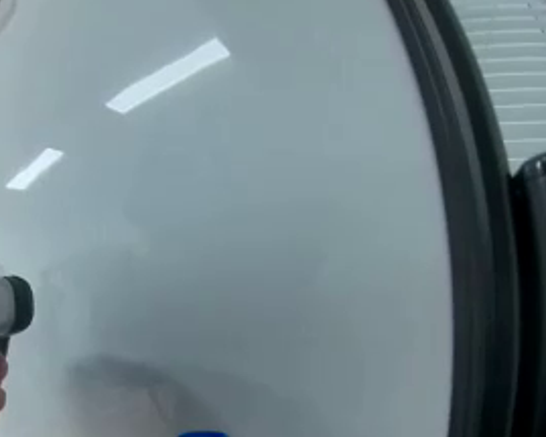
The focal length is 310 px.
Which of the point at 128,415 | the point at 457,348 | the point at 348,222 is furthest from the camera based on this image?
the point at 128,415

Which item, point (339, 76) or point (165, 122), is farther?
point (165, 122)

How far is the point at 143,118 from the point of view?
0.533ft

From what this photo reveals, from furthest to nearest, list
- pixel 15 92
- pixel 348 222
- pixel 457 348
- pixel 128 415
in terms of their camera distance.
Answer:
pixel 15 92 → pixel 128 415 → pixel 348 222 → pixel 457 348

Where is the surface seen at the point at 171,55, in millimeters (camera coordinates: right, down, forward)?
(-50, -91, 162)

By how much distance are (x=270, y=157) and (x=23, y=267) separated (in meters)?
0.225

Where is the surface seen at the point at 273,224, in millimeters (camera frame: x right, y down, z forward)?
(0, 2, 121)

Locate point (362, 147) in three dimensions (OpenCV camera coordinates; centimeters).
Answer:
(3.1, -2.5, 11.2)

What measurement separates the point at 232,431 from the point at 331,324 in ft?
0.215

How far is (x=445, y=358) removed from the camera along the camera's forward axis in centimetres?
8.8

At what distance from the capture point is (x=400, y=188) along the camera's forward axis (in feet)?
0.343

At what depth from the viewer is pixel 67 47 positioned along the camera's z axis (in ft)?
0.716

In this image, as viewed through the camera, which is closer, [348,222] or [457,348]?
[457,348]

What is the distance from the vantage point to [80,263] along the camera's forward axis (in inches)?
6.62

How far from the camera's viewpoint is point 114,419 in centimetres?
13.6

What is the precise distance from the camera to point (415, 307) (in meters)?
0.095

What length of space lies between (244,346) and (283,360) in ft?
0.057

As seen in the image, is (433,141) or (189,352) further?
(189,352)

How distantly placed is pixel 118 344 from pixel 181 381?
0.159ft

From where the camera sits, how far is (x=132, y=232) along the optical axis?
152 mm

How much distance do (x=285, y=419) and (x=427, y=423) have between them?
53 millimetres

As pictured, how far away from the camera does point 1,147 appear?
25.6cm

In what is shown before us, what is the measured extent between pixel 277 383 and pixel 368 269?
0.180ft
